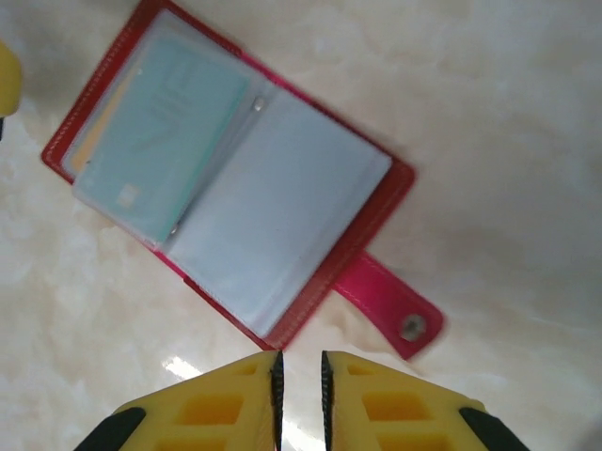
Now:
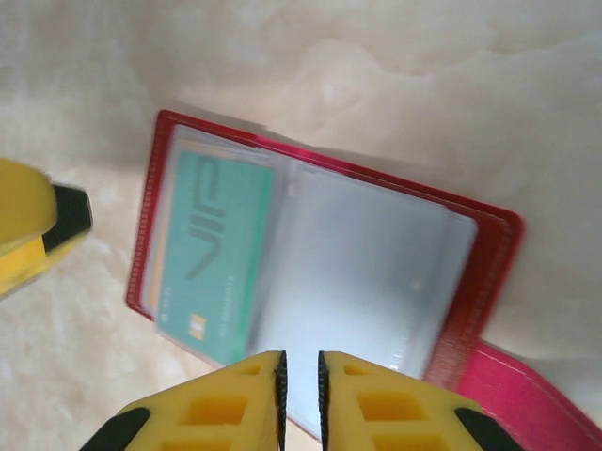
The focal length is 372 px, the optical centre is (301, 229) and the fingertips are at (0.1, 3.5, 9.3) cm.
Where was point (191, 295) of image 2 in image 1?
[129, 167]
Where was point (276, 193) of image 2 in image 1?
[245, 102]
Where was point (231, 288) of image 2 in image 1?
[177, 168]
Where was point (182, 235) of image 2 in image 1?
[137, 108]
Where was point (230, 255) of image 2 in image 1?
[186, 140]
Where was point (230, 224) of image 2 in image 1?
[194, 113]
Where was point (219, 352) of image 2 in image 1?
[145, 222]
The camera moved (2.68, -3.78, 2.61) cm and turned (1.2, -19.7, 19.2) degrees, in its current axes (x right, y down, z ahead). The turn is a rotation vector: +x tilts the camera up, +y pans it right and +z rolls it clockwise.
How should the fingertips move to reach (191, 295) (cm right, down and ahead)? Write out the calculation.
In image 1: (129, 167)
Lens distortion: small
Without the rotation = (129, 167) rotated by (-1.2, 19.7, -19.2) degrees = (258, 214)
Shift in y = 214 - 295 = -81 px
Pixels from centre = 214 - 229 = -15 px
Depth = (focal length · move down - pixels from centre · move ahead) / shift = (372 · (-3.78) - (-15) · 2.61) / (-81) = (-1406.16 - (-39.15)) / (-81) = -1367.01 / (-81) = 16.9 cm
Right of the camera = (x - centre x) · depth / focal length = (191 - 301) · 16.9 / 372 = -5.0 cm
Down from the camera = (y - centre y) · depth / focal length = (295 - 229) · 16.9 / 372 = 3.0 cm
Offset = (right, down, depth) - fingertips = (-5.0, 3.0, 16.9) - (0.1, 3.5, 9.3) = (-5.1, -0.5, 7.6) cm
Between the fingers? no
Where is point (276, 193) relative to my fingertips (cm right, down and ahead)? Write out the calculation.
In image 1: (245, 102)
Lens distortion: small
Without the rotation = (245, 102) rotated by (-1.2, 19.7, -19.2) degrees = (335, 116)
Shift in y = 116 - 193 = -77 px
Pixels from centre = 116 - 229 = -113 px
Depth = (focal length · move down - pixels from centre · move ahead) / shift = (372 · (-3.78) - (-113) · 2.61) / (-77) = (-1406.16 - (-294.93)) / (-77) = -1111.23 / (-77) = 14.4 cm
Right of the camera = (x - centre x) · depth / focal length = (276 - 301) · 14.4 / 372 = -1.0 cm
Down from the camera = (y - centre y) · depth / focal length = (193 - 229) · 14.4 / 372 = -1.4 cm
Offset = (right, down, depth) - fingertips = (-1.0, -1.4, 14.4) - (0.1, 3.5, 9.3) = (-1.1, -4.9, 5.1) cm
Between the fingers? no
